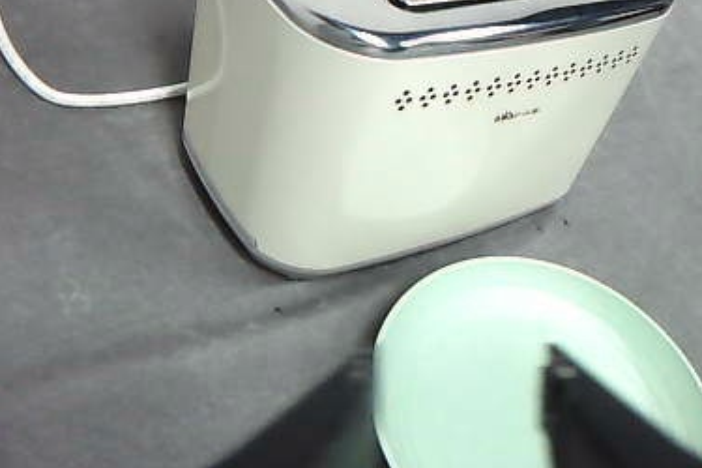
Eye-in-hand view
What is the Euclidean distance from the gripper fingertips to the plate at column 467, row 336? 36.3 cm.
Advance the TCP 10 cm along its approach direction: would it remain short of the toaster at column 369, row 124? Yes.
The toaster at column 369, row 124 sits on which side of the fingers, left or right? Left.
